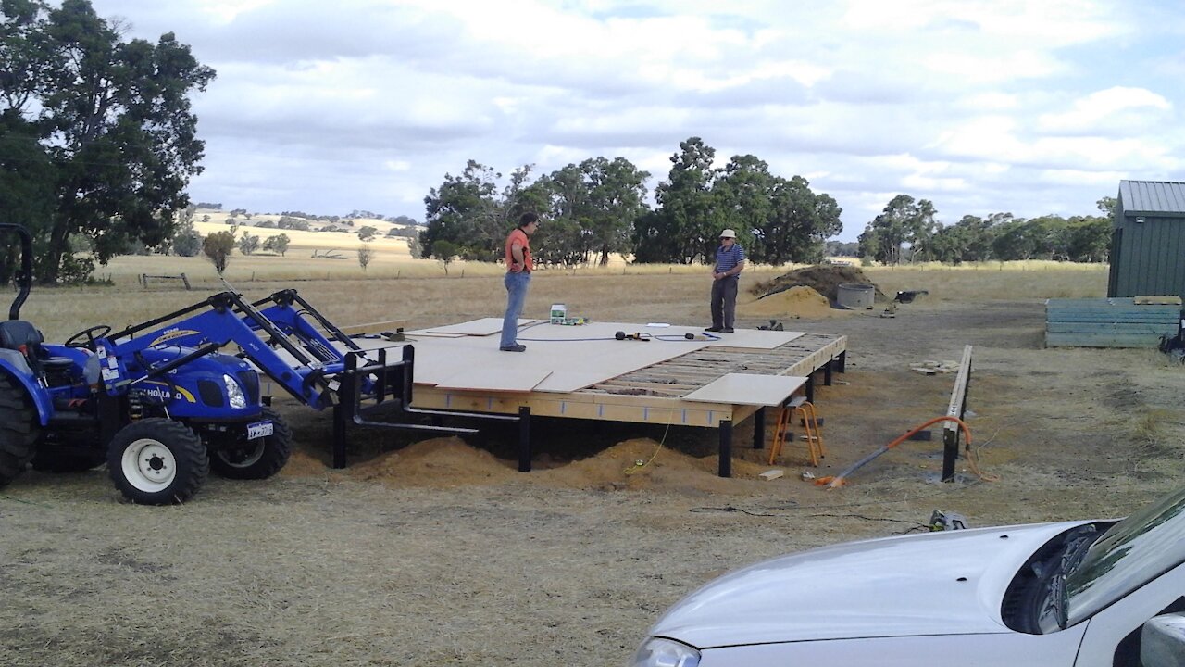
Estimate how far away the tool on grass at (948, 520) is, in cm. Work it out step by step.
Opposite edges: (928, 525), (967, 523)
Physical span ~ 17.6 cm
Span in pixels = sqrt((967 - 928)**2 + (525 - 523)**2) = 39 px
Focal length ~ 1090 px
Distance = focal length * physical span / span in pixels = 1090 * 17.6 / 39 = 491.9 cm
